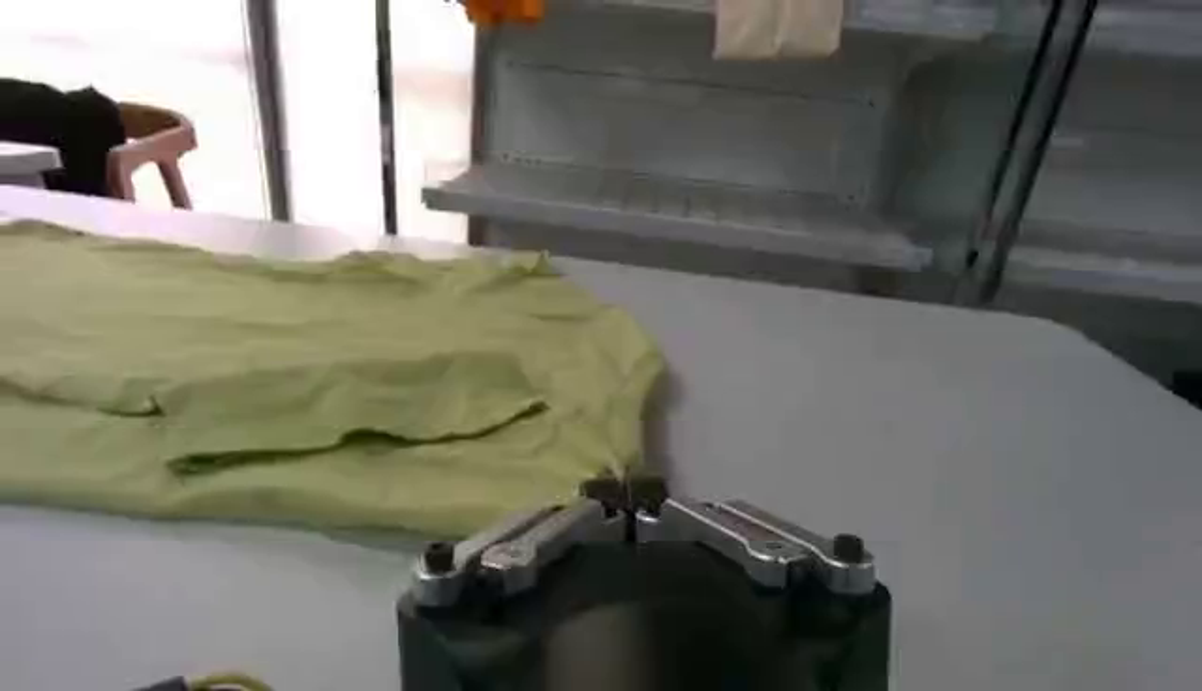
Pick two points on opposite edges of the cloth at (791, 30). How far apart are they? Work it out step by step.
Physical span ≈ 18.9 cm
Edge pixels: (716, 30), (840, 30)
Span in the image = 840 - 716 = 124 px
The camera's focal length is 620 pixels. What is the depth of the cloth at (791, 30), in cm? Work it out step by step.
Depth = focal length * physical span / span in the image = 620 * 18.9 / 124 = 94.5 cm
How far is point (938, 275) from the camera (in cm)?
107.6
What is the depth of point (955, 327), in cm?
51.1
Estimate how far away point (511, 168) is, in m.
1.357
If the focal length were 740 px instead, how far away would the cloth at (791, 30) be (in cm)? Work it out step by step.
Depth = focal length * physical span / span in the image = 740 * 18.9 / 124 = 112.8 cm
